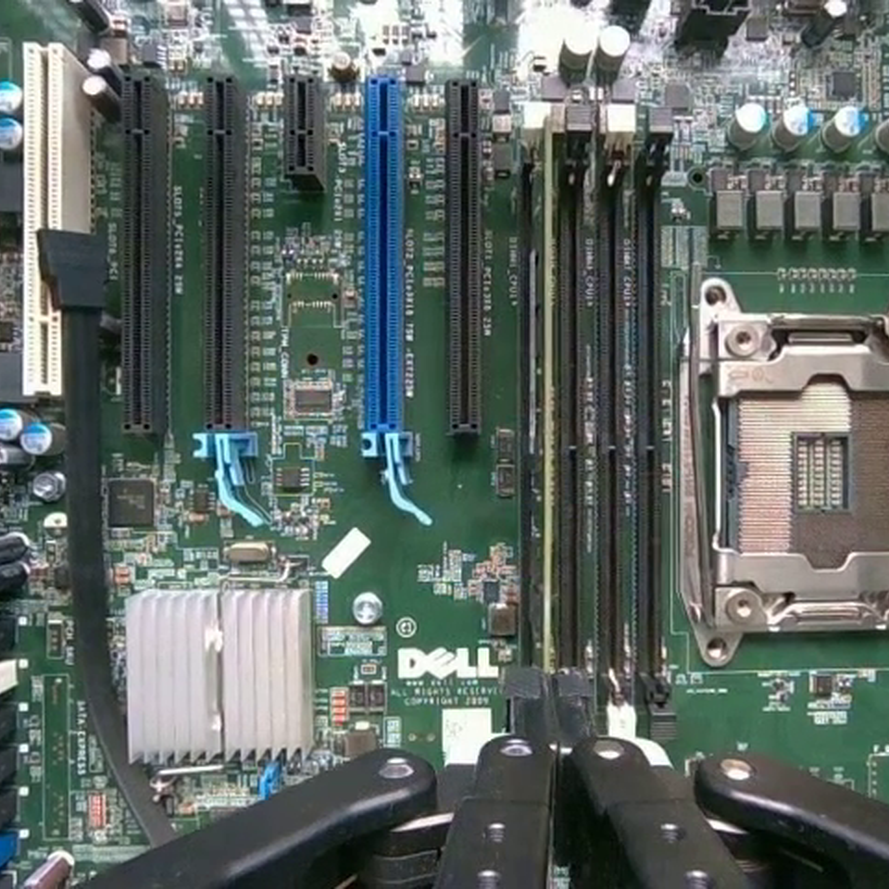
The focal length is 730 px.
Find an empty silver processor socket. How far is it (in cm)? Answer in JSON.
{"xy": [823, 471], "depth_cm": 19.5}
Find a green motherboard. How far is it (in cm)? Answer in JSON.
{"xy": [376, 593], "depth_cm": 19.2}
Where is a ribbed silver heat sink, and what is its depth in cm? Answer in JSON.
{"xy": [219, 675], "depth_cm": 18.3}
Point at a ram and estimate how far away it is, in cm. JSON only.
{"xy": [552, 408], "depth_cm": 19.2}
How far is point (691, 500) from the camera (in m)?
0.194
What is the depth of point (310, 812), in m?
0.086
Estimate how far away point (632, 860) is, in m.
0.077
